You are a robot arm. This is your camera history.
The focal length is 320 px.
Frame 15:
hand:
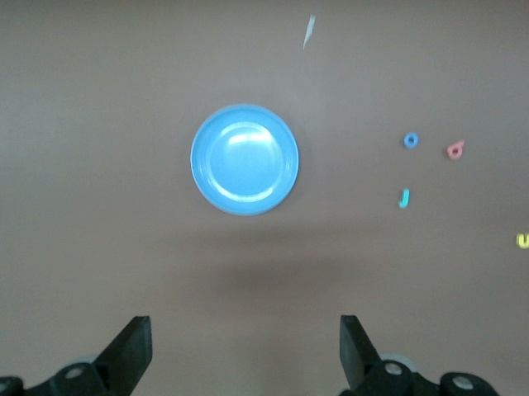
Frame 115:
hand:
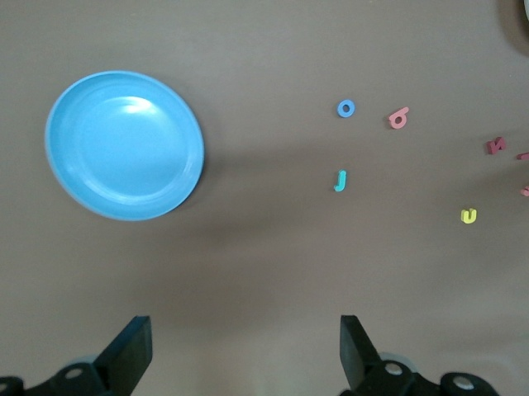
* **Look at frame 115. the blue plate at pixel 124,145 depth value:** 43.6 centimetres
